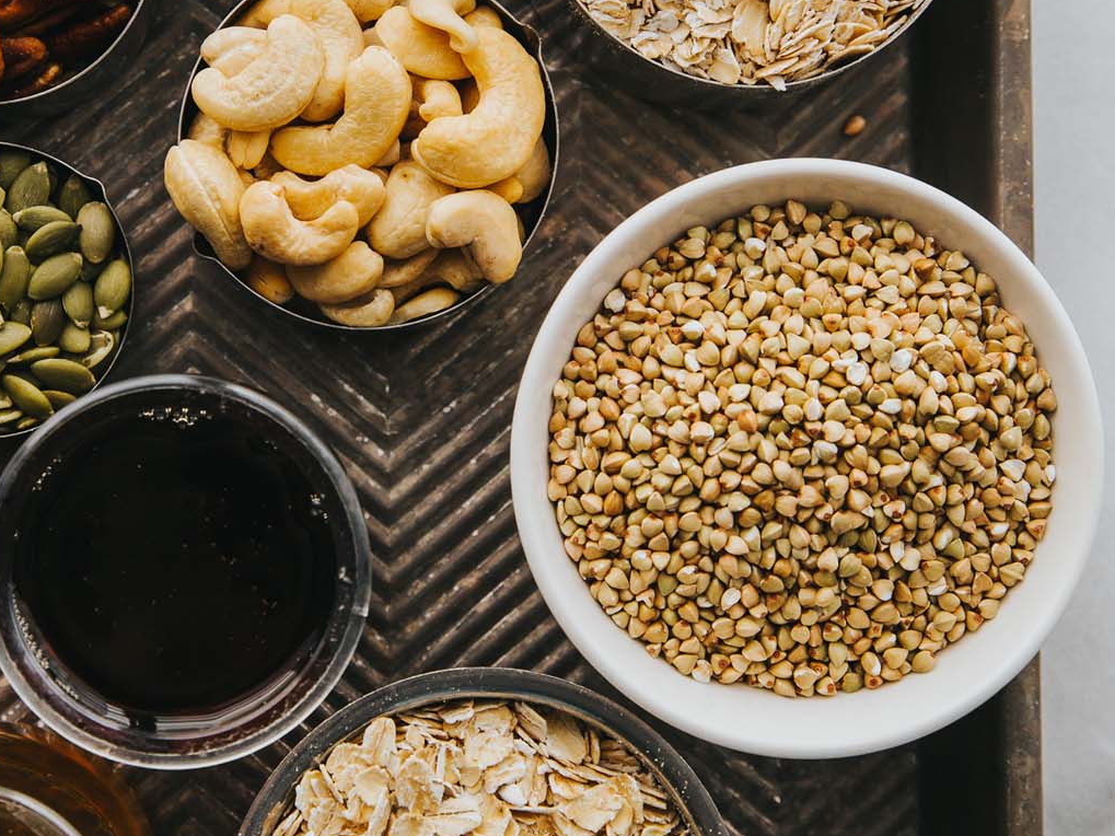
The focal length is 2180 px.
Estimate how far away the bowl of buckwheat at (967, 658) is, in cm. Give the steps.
Edges: (806, 158), (806, 757)
Physical size ≈ 10.7 cm
Apparent size = 757 − 158 = 599 px
Depth = focal length × physical size / apparent size = 2180 × 10.7 / 599 = 38.9 cm
